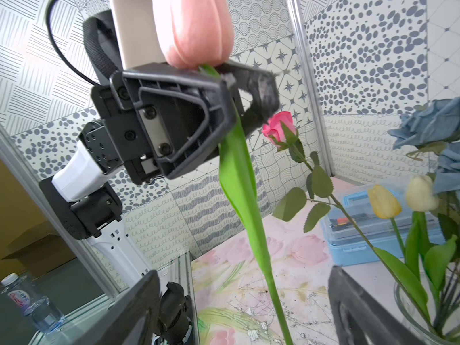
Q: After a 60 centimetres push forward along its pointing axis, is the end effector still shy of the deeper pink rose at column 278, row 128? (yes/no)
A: no
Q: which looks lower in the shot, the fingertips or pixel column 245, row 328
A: pixel column 245, row 328
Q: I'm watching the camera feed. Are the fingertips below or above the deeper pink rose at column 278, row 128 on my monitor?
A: below
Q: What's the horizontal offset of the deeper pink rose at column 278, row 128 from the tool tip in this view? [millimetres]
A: 58 millimetres right
